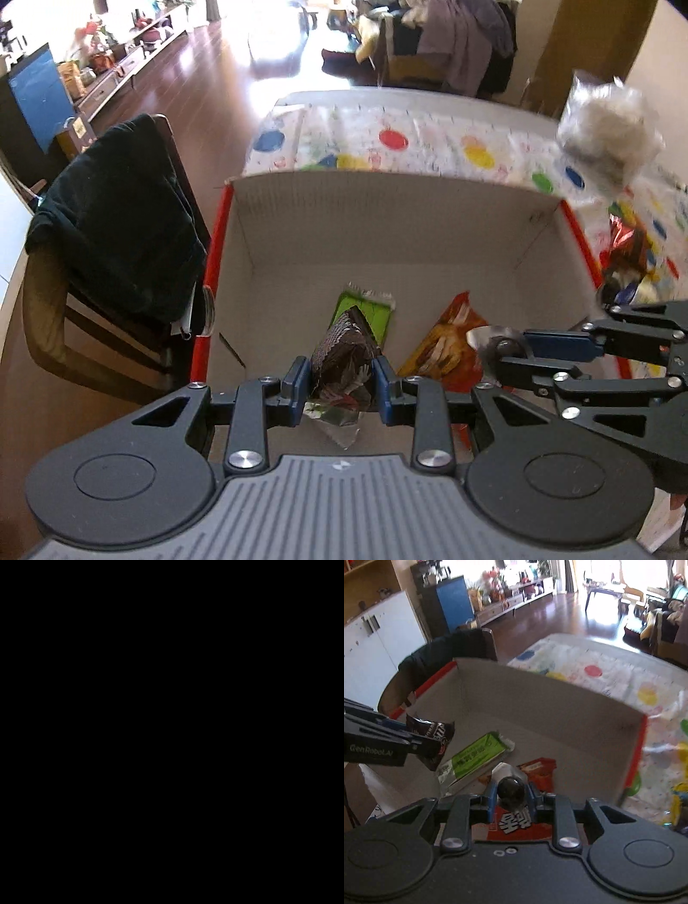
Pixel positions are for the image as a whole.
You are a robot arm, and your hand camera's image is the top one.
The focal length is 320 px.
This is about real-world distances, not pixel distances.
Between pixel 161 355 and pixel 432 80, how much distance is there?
1.953 m

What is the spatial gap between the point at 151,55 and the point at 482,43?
283.0 centimetres

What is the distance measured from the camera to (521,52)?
1434mm

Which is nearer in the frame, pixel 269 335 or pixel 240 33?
pixel 269 335

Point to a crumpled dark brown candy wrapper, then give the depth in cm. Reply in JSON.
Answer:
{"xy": [345, 357], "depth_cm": 13.3}

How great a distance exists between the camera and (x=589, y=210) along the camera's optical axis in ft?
1.223

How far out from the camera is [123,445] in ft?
0.182

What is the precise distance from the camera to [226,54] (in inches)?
90.77

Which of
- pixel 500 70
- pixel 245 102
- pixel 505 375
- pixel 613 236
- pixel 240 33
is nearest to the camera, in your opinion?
pixel 505 375

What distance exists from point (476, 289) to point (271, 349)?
0.646 feet

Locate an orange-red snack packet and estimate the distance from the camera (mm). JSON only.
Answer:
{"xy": [448, 340], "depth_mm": 224}

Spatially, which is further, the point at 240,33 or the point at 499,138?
the point at 240,33

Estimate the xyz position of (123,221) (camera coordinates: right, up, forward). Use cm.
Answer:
(-32.3, 9.8, 39.6)

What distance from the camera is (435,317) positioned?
0.903 ft

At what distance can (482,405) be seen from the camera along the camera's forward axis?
8.1cm

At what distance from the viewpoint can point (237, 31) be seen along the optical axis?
2721mm

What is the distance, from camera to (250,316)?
0.268 m

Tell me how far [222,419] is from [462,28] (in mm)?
1954

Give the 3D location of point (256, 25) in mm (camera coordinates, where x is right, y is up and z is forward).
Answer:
(-874, 2736, 2456)
